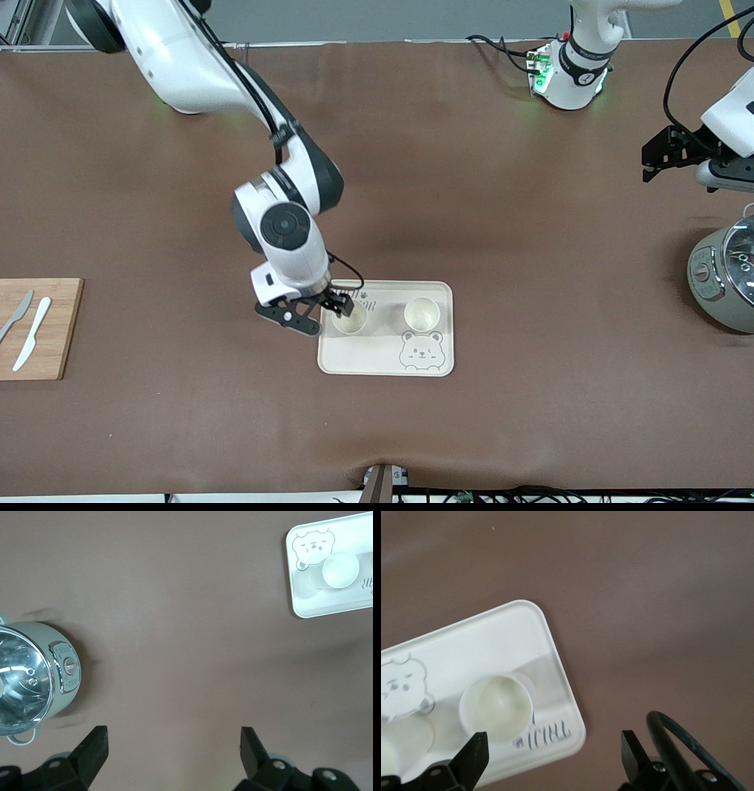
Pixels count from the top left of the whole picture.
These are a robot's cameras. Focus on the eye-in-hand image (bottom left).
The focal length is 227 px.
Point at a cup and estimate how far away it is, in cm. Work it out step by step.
Position in the image: (341, 569)
Opposite edges: (333, 553), (333, 588)
Size in pixels = 588 - 553 = 35 px
Actual size: about 7.4 cm
Depth = focal length * actual size / size in pixels = 227 * 7.4 / 35 = 48.0 cm
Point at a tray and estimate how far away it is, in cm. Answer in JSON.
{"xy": [309, 604], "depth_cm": 56.5}
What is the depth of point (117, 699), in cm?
61.3
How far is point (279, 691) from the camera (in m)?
0.60
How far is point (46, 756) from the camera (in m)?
0.64
